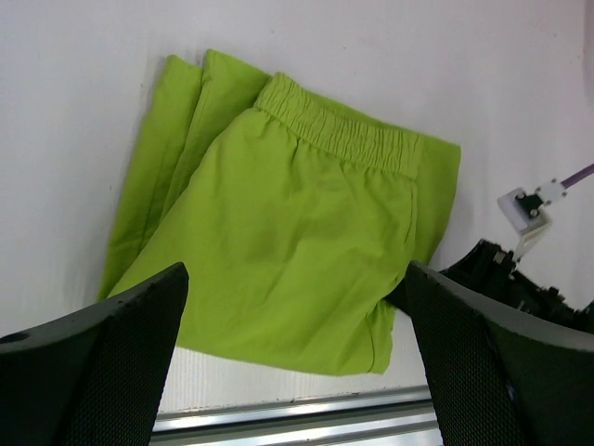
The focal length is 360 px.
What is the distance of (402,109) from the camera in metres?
0.42

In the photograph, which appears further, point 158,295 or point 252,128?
point 252,128

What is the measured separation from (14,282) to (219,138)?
20.1cm

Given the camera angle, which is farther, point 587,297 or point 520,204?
point 587,297

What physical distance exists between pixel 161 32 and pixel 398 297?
1.137ft

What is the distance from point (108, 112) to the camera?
0.31m

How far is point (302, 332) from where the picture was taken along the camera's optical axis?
0.32m

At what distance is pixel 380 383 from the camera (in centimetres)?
39.3

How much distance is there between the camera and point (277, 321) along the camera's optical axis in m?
0.31

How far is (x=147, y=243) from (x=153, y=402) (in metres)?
0.20

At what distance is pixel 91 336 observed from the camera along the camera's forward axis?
0.08 metres

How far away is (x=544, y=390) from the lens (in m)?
0.07

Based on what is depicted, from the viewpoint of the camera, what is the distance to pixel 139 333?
102 mm

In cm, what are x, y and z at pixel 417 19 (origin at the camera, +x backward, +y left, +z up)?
(-43.4, -14.3, 25.1)

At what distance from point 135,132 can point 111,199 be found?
63mm

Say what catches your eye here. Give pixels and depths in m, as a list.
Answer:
- green shorts [297,242]: 0.325 m

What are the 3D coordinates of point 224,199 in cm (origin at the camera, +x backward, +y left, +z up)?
(-30.7, 6.6, 2.1)

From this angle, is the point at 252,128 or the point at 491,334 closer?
the point at 491,334
